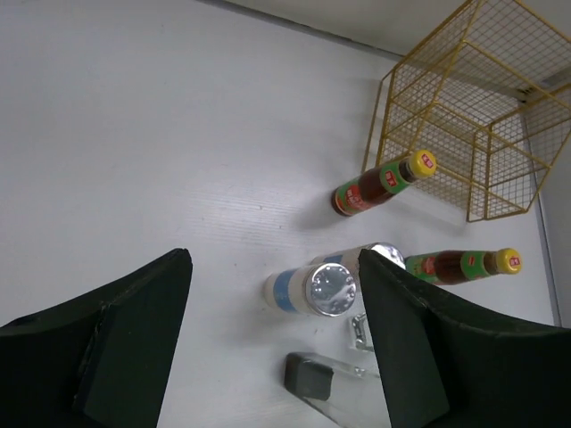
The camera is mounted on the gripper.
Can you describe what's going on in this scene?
A camera looks down on a pale surface, with two dark gripper fingers at the bottom of the view. Two dark bottles with yellow caps and two silver-topped cans are grouped toward the right, near a gold wire rack. Some clear items sit near the bottom, one of them with a black part.
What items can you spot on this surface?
Two bottles, two cans, a gold wire rack and some clear items
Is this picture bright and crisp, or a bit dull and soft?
It's evenly lit but a little dull and soft.
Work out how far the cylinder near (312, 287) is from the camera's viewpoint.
369 mm
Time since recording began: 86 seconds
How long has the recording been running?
86 seconds
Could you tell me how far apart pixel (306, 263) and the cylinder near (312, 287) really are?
166 mm
